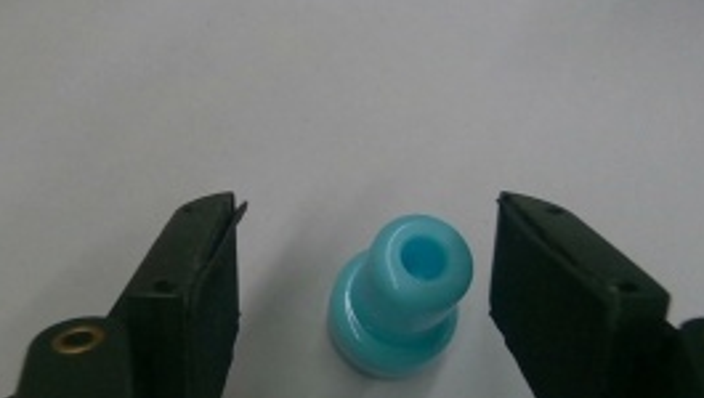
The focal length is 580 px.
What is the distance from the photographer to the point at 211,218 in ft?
0.29

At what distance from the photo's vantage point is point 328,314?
0.421 feet

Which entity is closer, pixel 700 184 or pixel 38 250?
pixel 38 250

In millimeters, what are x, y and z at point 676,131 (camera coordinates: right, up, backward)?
(91, 19, -170)

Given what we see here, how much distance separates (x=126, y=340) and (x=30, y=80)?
4.41 inches

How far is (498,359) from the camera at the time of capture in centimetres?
13.0

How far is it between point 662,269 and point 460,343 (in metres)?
0.06

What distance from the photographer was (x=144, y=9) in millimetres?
163

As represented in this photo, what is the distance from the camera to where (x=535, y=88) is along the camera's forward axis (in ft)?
0.56

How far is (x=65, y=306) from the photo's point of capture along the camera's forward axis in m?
0.12

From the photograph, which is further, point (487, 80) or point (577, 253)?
point (487, 80)

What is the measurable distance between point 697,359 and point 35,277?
0.399 feet

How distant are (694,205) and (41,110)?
0.17 meters

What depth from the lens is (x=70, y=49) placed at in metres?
0.15

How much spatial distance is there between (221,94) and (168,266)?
0.09 metres

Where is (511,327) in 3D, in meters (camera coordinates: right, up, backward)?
(0.026, -0.021, -0.097)

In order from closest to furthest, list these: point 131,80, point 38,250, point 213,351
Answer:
point 213,351 → point 38,250 → point 131,80

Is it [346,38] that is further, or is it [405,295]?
[346,38]

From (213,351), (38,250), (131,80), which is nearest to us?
(213,351)

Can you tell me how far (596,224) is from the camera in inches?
5.96

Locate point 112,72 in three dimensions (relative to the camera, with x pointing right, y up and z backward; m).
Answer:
(-0.065, 0.034, -0.151)

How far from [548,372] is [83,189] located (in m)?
0.11

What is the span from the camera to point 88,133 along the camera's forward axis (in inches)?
5.56
